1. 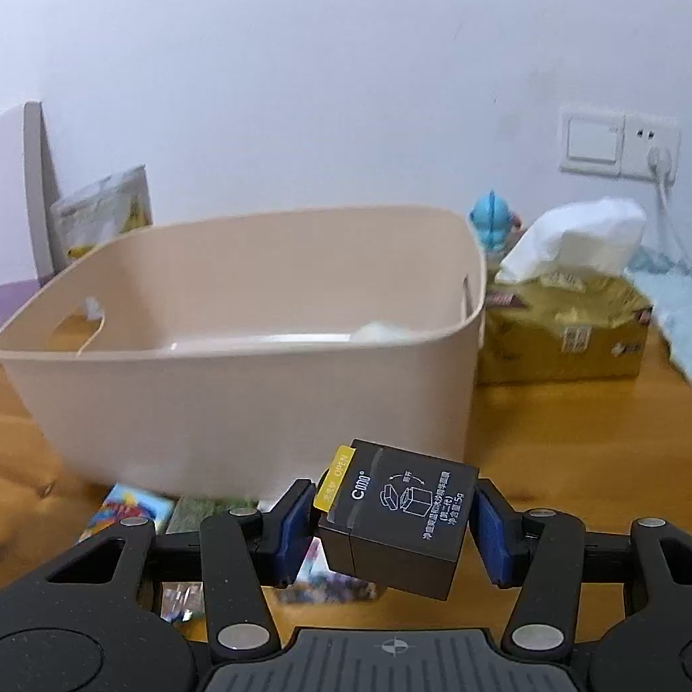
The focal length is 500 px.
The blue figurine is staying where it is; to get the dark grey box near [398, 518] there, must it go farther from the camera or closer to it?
farther
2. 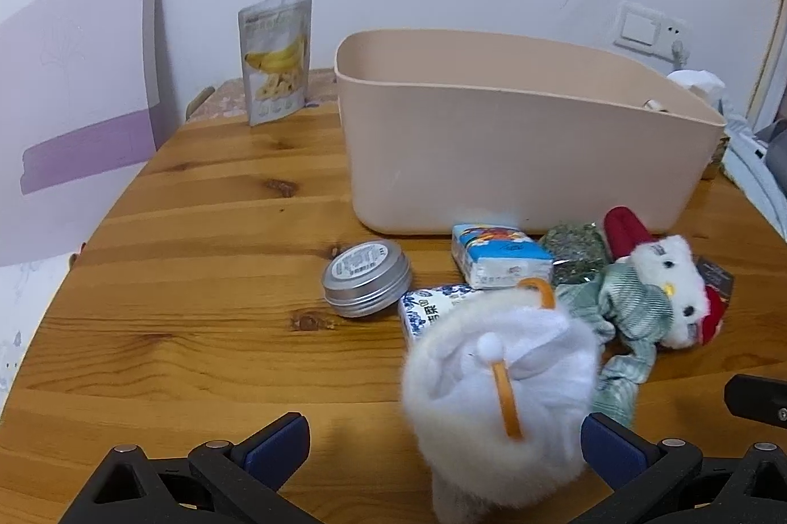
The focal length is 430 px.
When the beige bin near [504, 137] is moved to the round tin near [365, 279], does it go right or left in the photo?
left
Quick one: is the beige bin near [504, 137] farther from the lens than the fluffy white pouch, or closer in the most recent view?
farther
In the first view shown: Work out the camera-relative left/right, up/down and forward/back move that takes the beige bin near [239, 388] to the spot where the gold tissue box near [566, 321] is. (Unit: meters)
right by 0.185 m, up by 0.043 m, forward by 0.118 m
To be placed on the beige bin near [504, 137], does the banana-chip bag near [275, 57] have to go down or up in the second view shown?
down
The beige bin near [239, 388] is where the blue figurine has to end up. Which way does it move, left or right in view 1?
left
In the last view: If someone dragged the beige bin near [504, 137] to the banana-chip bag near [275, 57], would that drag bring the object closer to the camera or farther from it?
farther
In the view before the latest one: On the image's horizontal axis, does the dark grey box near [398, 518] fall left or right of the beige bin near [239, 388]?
right
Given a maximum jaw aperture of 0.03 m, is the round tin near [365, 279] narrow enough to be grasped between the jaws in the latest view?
no
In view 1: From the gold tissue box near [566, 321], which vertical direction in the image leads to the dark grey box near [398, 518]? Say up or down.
down
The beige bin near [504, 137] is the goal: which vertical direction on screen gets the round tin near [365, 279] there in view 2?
up
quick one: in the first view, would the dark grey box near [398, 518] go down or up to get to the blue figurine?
up
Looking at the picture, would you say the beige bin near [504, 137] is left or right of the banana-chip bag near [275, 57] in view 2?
right
